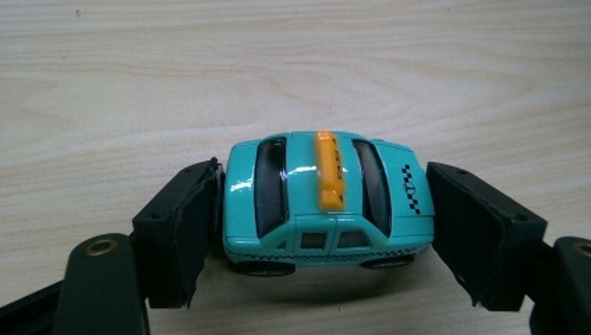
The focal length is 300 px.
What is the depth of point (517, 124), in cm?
12.9
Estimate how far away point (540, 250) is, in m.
0.06
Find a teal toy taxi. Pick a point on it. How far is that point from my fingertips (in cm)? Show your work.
Where the fingertips would meet: pixel (321, 187), depth ≈ 11.4 cm
Teal toy taxi: pixel (329, 204), depth ≈ 6.9 cm
Ahead = object depth − fingertip depth = 6.9 − 11.4 = -4.5 cm
Right of the fingertips ≈ -0.2 cm
Down from the fingertips ≈ 0.1 cm
Distance = √(ahead² + right² + down²) = √((-4.5)² + (-0.2)² + 0.1²) = 4.5 cm
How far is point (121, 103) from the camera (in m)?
0.13
